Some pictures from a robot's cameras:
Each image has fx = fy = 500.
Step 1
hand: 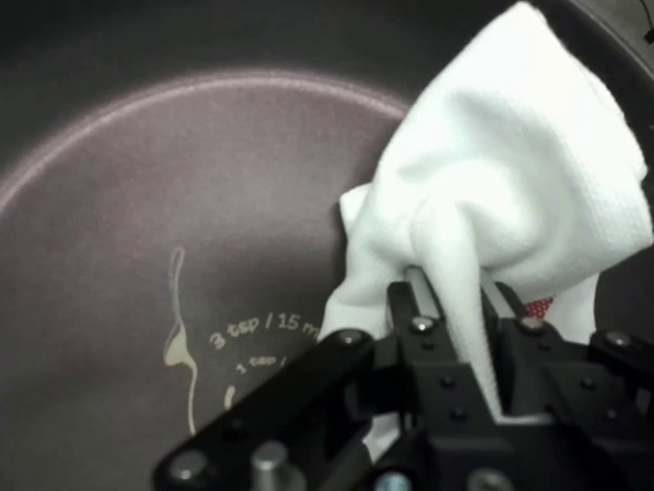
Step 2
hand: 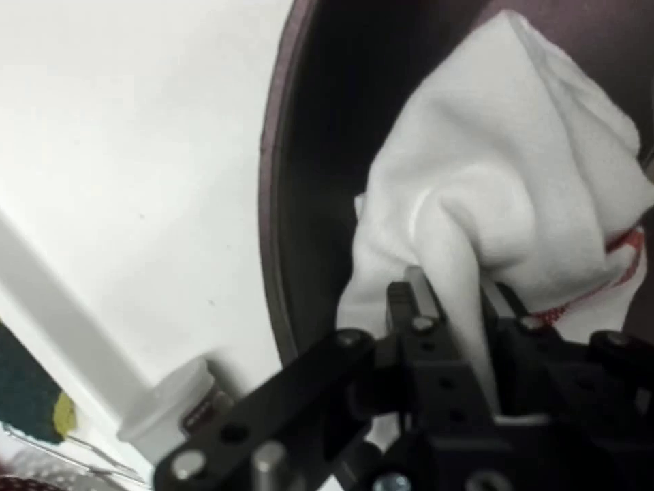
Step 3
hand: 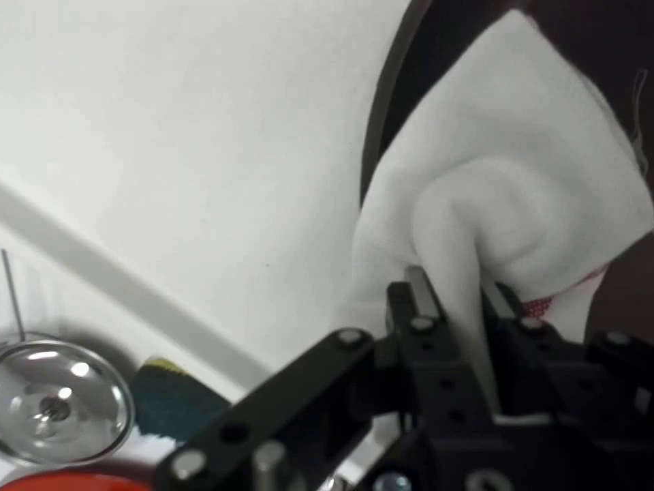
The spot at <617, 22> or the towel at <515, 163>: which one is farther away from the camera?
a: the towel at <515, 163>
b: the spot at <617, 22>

b: the spot at <617, 22>

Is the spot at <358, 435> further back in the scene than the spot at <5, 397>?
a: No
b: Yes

a: No

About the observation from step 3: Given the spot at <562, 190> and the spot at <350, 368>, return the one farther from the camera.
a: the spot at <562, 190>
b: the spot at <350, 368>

a: the spot at <562, 190>

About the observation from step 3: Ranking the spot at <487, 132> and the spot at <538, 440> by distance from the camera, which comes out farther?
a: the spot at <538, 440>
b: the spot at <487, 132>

b: the spot at <487, 132>

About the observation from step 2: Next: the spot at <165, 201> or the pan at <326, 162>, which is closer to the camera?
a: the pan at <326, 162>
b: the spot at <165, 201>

a: the pan at <326, 162>

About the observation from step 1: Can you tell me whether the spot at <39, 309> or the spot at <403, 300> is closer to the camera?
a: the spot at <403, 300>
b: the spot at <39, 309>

a: the spot at <403, 300>

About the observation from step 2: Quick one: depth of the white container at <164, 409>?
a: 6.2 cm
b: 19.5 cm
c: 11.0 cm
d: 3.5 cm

b: 19.5 cm

